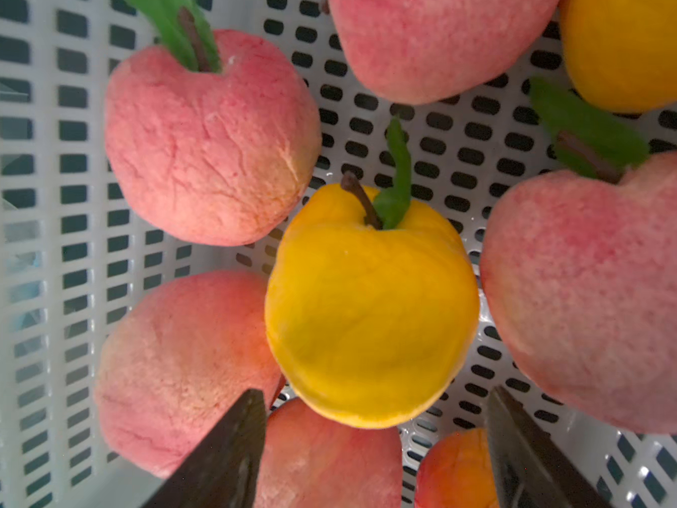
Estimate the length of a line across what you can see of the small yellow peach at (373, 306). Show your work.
Real size: about 5.8 cm
Edges: (271, 274), (474, 338)
Size in pixels = sqrt((474 - 271)^2 + (338 - 274)^2) = 213 px
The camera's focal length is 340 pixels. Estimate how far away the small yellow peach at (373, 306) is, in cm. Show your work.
Distance from the camera = focal length * real size / size in pixels = 340 * 5.8 / 213 = 9.3 cm
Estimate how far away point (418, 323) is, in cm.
8.5
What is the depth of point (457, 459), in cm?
12.9
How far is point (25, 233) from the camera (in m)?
0.111
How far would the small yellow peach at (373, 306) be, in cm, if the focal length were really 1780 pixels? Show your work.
Distance from the camera = focal length * real size / size in pixels = 1780 * 5.8 / 213 = 48.5 cm
